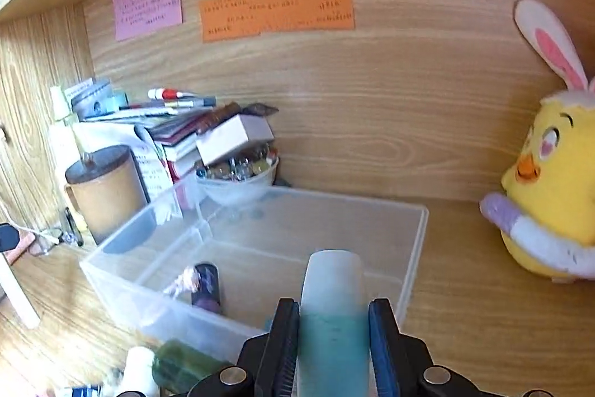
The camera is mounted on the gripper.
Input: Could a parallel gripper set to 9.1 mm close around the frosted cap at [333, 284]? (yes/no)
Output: no
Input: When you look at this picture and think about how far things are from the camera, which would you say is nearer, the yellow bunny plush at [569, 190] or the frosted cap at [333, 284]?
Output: the frosted cap
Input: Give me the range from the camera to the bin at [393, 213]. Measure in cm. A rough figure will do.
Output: 29 cm
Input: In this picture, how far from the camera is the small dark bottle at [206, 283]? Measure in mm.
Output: 281 mm
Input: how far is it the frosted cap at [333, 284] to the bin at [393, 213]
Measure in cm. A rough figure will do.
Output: 18 cm
